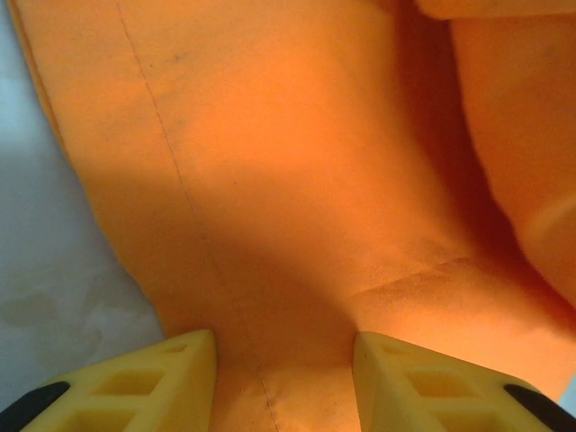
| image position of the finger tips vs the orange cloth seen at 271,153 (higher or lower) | lower |
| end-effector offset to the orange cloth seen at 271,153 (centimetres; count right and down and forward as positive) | [-0.4, -4.6, +2.4] |
